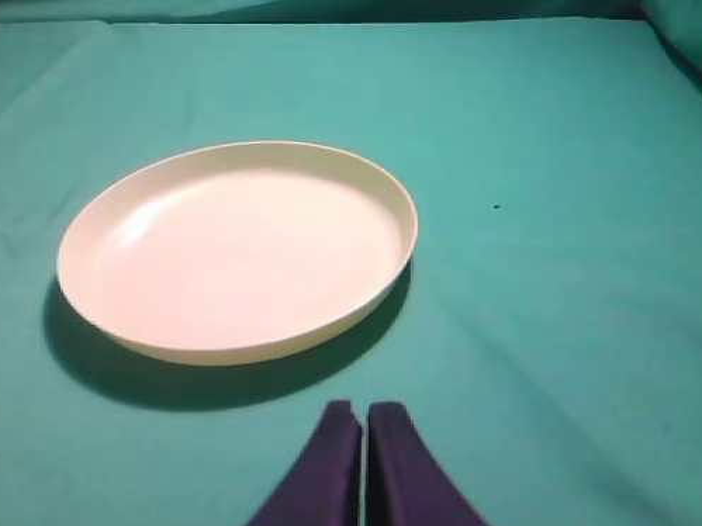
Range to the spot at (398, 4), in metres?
0.677m
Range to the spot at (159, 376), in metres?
0.317m
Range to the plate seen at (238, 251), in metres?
0.386m
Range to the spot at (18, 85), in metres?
0.583m
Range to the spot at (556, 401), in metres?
0.294m
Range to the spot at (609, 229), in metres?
0.386m
